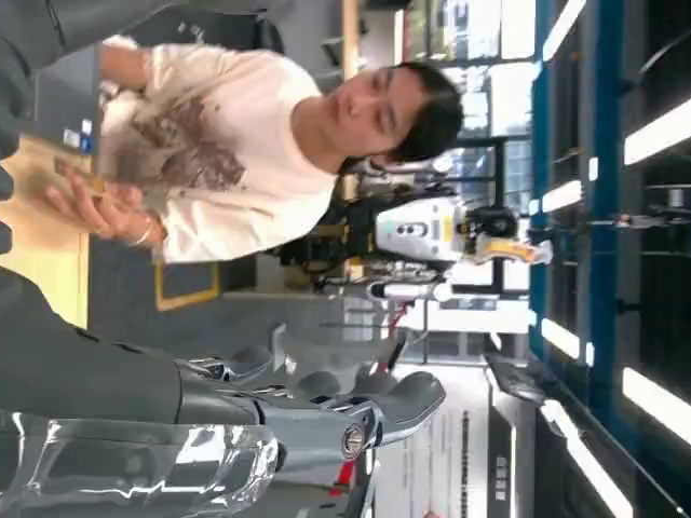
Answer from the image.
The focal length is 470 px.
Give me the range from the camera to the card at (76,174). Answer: 581 mm
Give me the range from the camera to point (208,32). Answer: 2604 mm
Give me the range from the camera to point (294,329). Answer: 4092 mm
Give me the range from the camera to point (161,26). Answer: 2171 mm
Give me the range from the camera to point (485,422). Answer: 6444 mm
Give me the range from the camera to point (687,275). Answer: 3355 mm
